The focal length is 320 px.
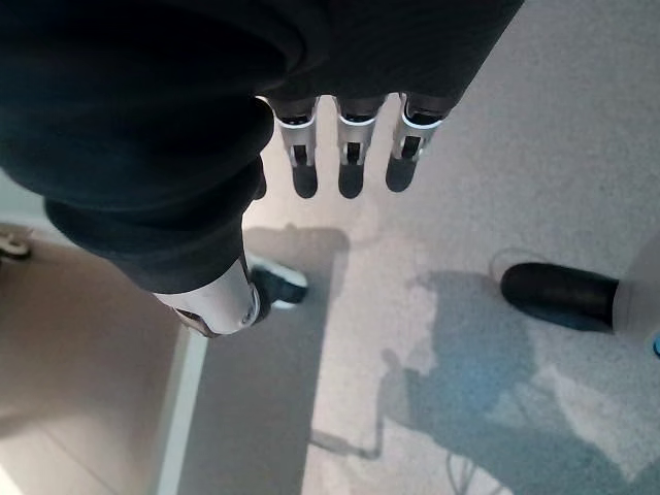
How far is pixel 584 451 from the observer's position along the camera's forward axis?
0.348m

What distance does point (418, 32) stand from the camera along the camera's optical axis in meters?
0.062

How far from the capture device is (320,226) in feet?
1.869

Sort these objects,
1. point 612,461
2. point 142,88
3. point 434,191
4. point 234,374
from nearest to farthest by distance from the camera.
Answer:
1. point 142,88
2. point 612,461
3. point 434,191
4. point 234,374

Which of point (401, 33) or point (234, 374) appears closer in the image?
point (401, 33)

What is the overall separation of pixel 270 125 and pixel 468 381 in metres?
0.437

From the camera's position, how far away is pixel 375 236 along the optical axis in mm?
507

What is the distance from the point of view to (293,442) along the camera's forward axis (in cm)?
53.4

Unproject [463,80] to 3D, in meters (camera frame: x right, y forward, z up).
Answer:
(0.036, 0.080, 0.045)

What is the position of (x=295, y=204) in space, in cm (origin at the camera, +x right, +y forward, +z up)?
(-3.8, 60.9, 11.0)

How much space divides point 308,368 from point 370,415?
0.122 meters

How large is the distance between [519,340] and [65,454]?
1004 mm

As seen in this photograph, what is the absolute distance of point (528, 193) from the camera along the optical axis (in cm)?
40.9

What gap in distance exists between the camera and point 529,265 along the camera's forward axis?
393 mm

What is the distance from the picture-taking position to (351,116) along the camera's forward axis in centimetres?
11.6

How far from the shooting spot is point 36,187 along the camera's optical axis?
0.061 meters

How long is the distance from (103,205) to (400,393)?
0.462m

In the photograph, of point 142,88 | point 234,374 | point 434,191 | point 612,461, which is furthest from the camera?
point 234,374

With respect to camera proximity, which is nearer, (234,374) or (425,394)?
(425,394)

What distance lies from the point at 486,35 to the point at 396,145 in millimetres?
85

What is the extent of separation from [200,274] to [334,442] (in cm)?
48.3

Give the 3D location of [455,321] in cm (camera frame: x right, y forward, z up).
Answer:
(18.4, 43.1, -7.7)

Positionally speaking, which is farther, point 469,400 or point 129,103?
point 469,400
